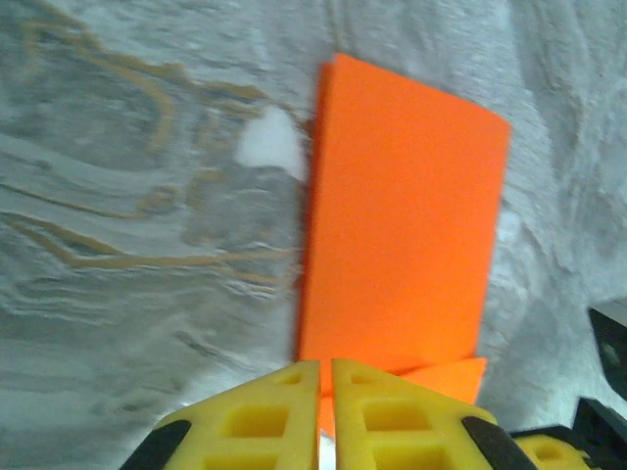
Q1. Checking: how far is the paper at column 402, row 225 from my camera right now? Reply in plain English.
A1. Looking through the camera, the paper at column 402, row 225 is about 134mm away.

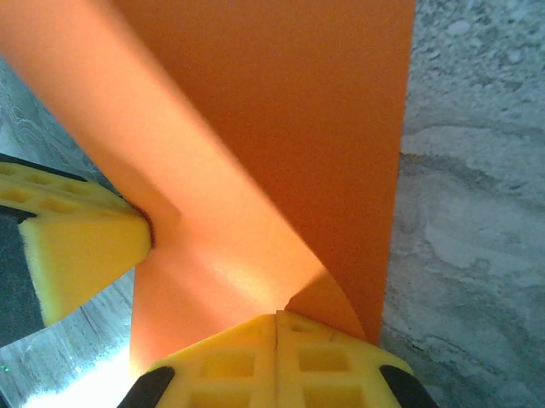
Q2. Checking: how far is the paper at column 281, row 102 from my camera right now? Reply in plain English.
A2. Looking through the camera, the paper at column 281, row 102 is about 79mm away.

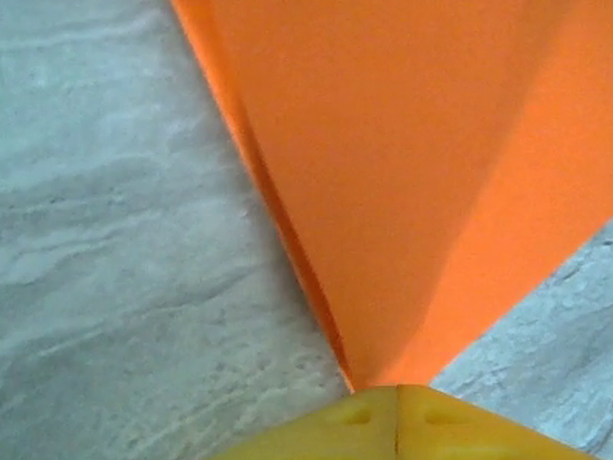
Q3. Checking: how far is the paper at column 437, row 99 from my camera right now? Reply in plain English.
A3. Looking through the camera, the paper at column 437, row 99 is about 84mm away.

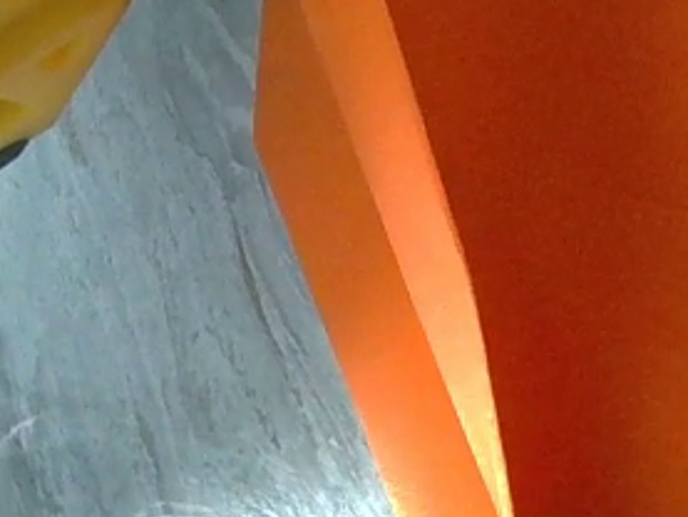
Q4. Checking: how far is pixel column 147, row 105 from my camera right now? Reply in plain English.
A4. Looking through the camera, pixel column 147, row 105 is about 195mm away.

